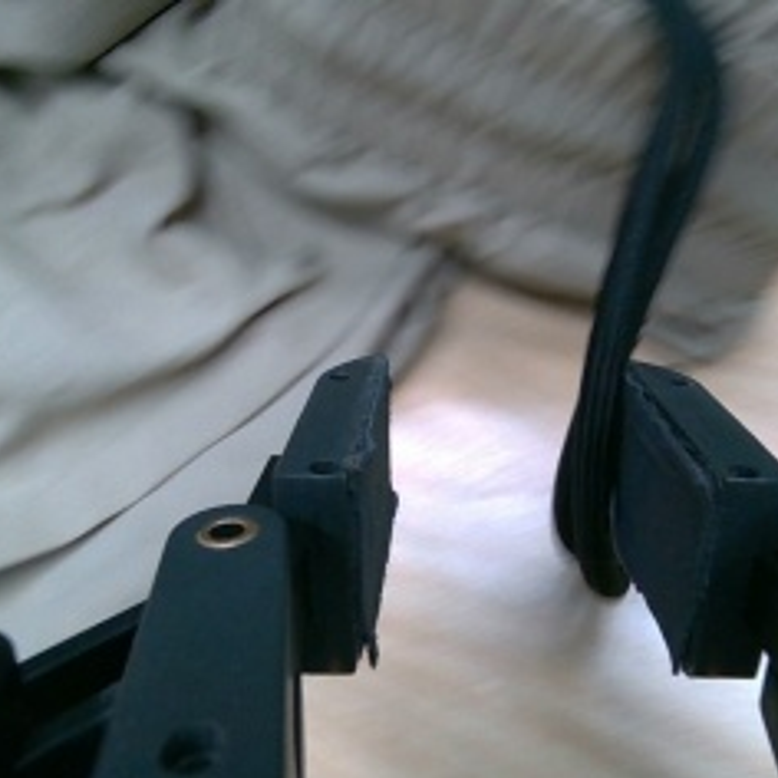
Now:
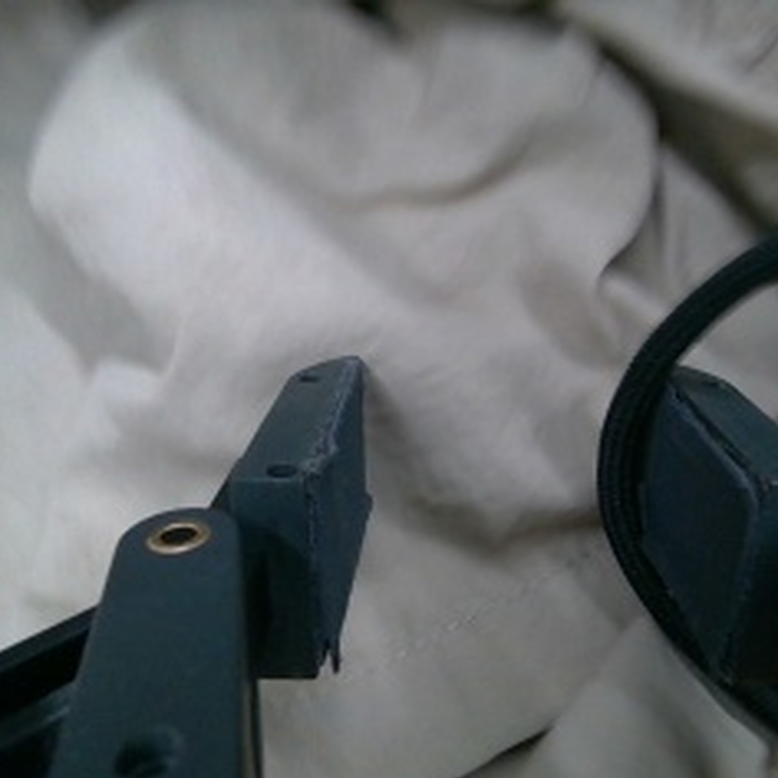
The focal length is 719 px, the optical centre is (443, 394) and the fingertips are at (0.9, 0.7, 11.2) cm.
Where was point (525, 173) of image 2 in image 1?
[119, 179]
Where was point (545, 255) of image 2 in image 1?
[130, 229]
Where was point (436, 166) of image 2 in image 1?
[62, 185]
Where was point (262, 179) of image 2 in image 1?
out of view
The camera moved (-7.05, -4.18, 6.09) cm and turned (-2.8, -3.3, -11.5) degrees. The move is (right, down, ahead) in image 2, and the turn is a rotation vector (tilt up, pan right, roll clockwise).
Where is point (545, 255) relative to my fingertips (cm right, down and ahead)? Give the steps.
In image 1: (130, 229)
Lens distortion: small
With the camera's turn undone = (130, 229) rotated by (2.8, 3.3, 11.5) degrees = (216, 141)
Shift in x = 216 - 545 = -329 px
Pixels from centre = 216 - 443 = -227 px
Depth = (focal length · move right - pixels from centre · move ahead) / shift = (719 · (-7.05) - (-227) · 6.09) / (-329) = (-5068.95 - (-1382.43)) / (-329) = -3686.52 / (-329) = 11.2 cm
Right of the camera = (x - centre x) · depth / focal length = (545 - 443) · 11.2 / 719 = 1.6 cm
Down from the camera = (y - centre y) · depth / focal length = (255 - 394) · 11.2 / 719 = -2.2 cm
From the fingertips = (right, down, depth) - fingertips = (1.6, -2.2, 11.2) - (0.9, 0.7, 11.2) = (0.7, -2.9, 0.0) cm
Between the fingers? no
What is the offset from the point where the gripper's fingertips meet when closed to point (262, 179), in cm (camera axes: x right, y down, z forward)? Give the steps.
In image 1: out of view, so can't triangulate
Depth by eye ≈ 13.3 cm
Right of the camera = (x - centre x) · depth / focal length = (262 - 443) · 13.3 / 719 = -3.3 cm
Down from the camera = (y - centre y) · depth / focal length = (179 - 394) · 13.3 / 719 = -4.0 cm
From the fingertips = (right, down, depth) - fingertips = (-3.3, -4.0, 13.3) - (0.9, 0.7, 11.2) = (-4.2, -4.7, 2.1) cm
Between the fingers? no
